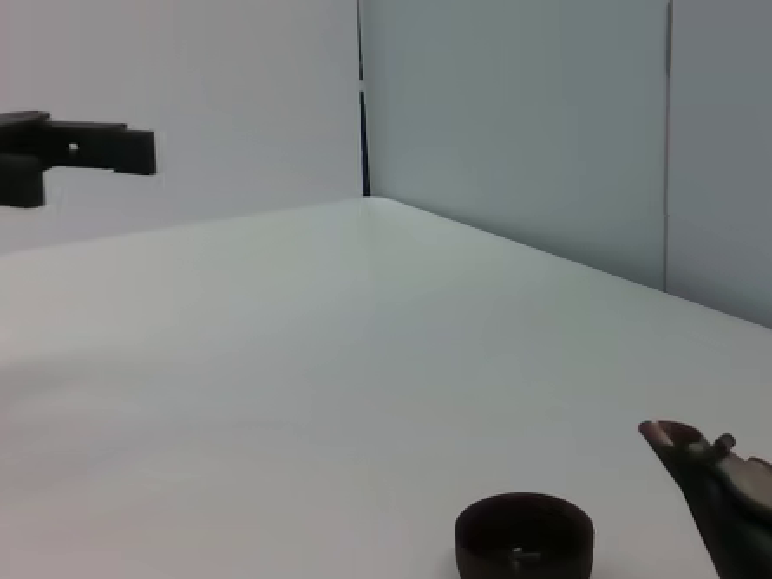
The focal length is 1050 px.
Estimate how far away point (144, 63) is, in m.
0.88
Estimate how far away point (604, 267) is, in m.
0.79
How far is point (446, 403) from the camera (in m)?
0.55
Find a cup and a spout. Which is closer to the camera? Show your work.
Cup: at (524, 543), depth ≈ 40.3 cm
Spout: at (720, 486), depth ≈ 25.8 cm
Depths: 25.8 < 40.3
Closer to the camera: spout
